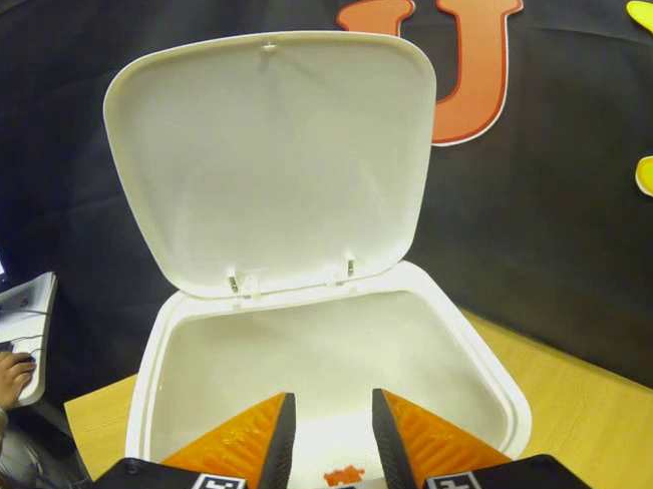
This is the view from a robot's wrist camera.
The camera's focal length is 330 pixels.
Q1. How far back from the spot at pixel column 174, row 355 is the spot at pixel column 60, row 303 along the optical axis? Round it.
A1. The spot at pixel column 60, row 303 is 0.46 m farther back.

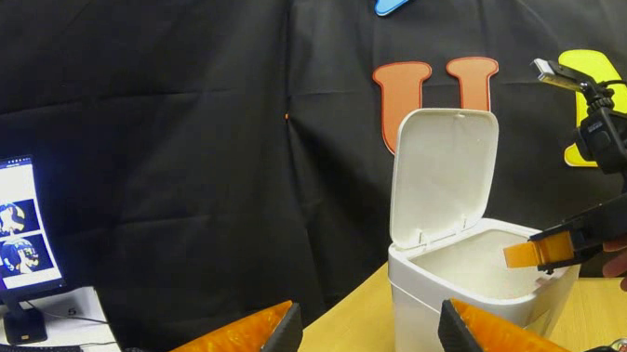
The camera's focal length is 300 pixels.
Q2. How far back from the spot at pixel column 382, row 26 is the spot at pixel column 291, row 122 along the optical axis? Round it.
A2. The spot at pixel column 291, row 122 is 0.16 m farther back.

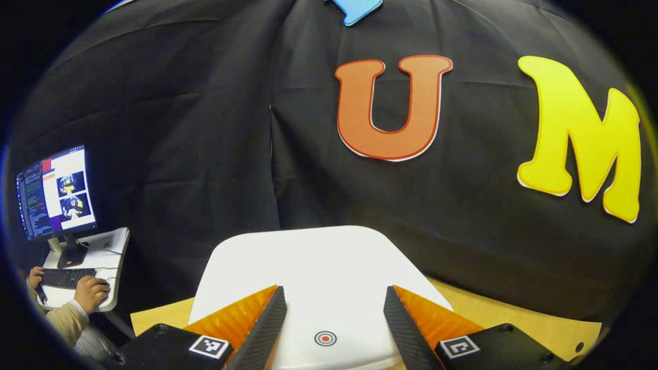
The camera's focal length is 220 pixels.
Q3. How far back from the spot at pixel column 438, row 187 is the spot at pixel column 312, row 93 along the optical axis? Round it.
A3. The spot at pixel column 312, row 93 is 0.20 m farther back.

